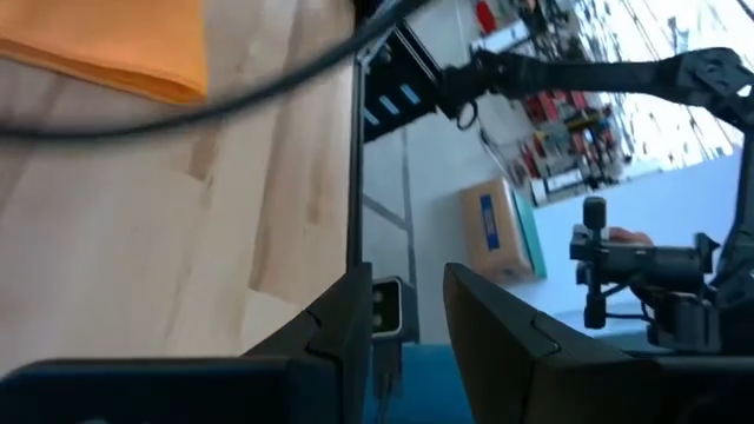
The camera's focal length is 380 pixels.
- need the TCP aimed at the orange towel at pixel (x=124, y=42), camera frame up or down?
- Up.
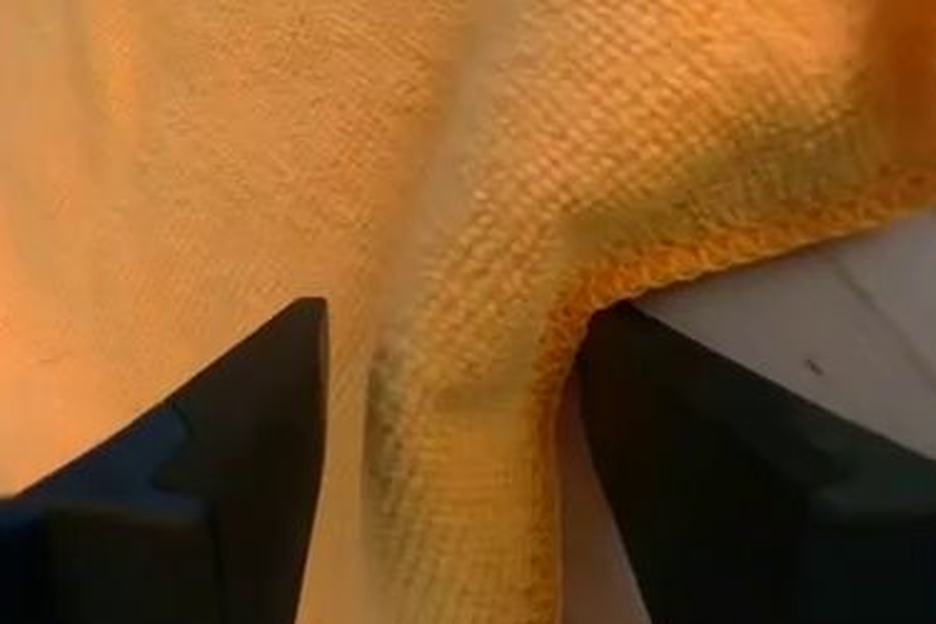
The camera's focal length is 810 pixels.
- need the TCP aimed at the towel at pixel (x=175, y=13), camera frame up or down?
- Up.
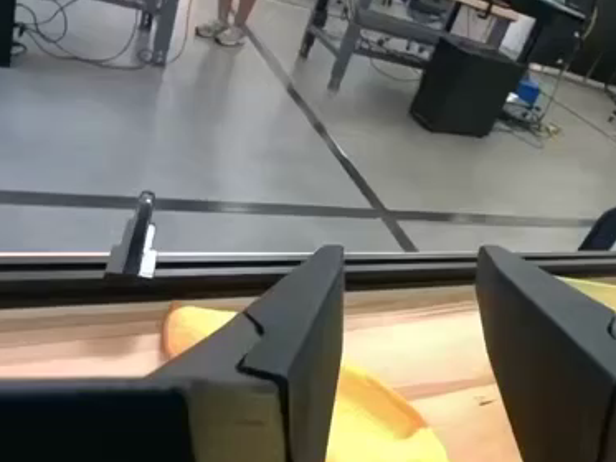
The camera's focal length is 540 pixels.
- need the TCP aimed at the yellow towel at pixel (x=383, y=438), camera frame up or down?
- Down.
